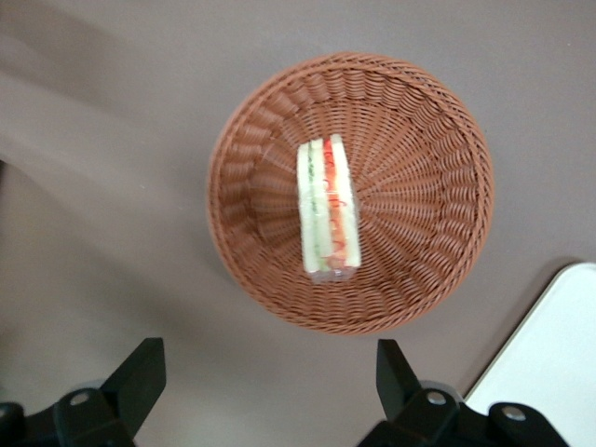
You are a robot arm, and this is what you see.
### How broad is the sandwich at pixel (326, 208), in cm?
5.3

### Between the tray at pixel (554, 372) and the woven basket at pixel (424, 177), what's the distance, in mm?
307

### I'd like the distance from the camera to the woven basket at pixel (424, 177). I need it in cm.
39.7

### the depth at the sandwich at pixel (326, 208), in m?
0.331

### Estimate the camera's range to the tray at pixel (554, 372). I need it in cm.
45.3

